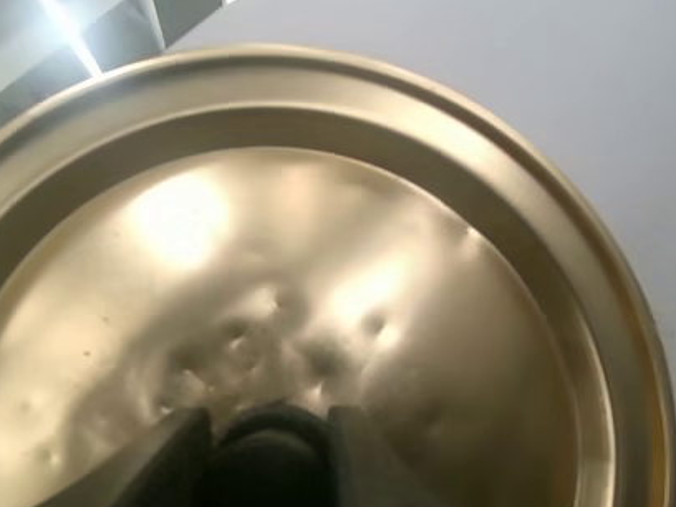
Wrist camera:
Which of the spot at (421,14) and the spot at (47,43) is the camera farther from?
The spot at (47,43).
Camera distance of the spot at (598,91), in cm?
49cm.
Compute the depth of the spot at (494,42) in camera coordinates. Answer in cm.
48cm.
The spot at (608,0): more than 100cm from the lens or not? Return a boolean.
False
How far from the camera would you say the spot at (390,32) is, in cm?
46cm.
